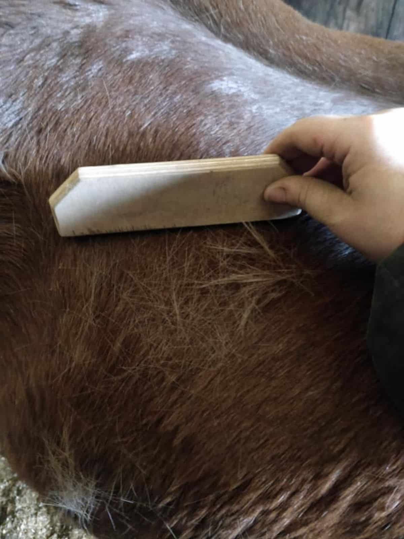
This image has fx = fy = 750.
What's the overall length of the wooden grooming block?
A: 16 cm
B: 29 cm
A
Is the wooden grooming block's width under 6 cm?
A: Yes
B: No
A
